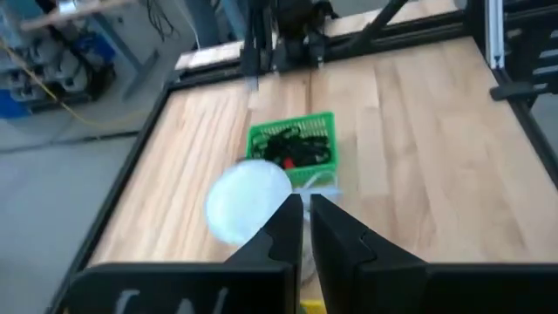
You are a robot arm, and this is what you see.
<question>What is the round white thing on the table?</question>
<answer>A plate or shallow dish</answer>
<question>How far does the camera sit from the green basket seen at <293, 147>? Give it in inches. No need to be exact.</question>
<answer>around 19 inches</answer>
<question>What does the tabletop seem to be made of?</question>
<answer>The tabletop seems to be made of light-coloured wood.</answer>
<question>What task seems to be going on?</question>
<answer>A robot gripper seems to be reaching toward items on a table to handle them.</answer>
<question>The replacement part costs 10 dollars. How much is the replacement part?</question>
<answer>The replacement part costs 10 dollars.</answer>
